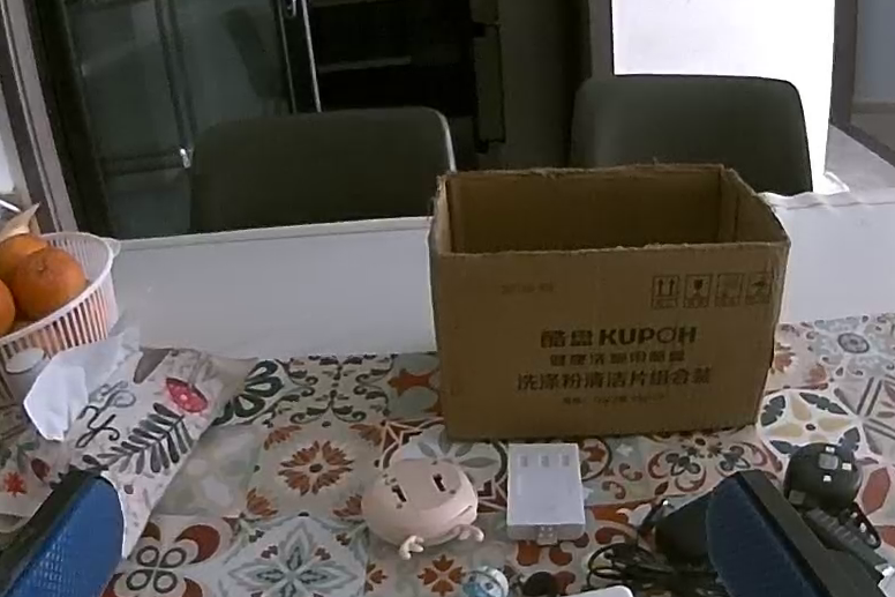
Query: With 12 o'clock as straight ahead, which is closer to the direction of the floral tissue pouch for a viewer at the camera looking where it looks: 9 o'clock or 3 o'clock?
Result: 9 o'clock.
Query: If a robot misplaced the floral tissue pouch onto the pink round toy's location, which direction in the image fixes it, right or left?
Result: Left.
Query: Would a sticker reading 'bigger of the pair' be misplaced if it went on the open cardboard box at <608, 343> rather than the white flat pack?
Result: No.
